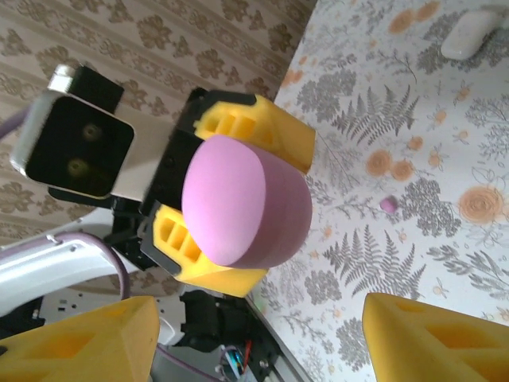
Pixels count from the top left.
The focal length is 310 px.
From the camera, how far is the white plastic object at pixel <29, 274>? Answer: 299 millimeters
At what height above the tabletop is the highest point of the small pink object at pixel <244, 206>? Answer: 331 millimeters
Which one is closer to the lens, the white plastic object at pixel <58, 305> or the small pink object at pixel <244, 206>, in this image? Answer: the small pink object
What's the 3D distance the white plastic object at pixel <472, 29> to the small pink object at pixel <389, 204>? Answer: 235 millimeters
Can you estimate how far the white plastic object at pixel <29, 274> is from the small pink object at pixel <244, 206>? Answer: 309 millimeters
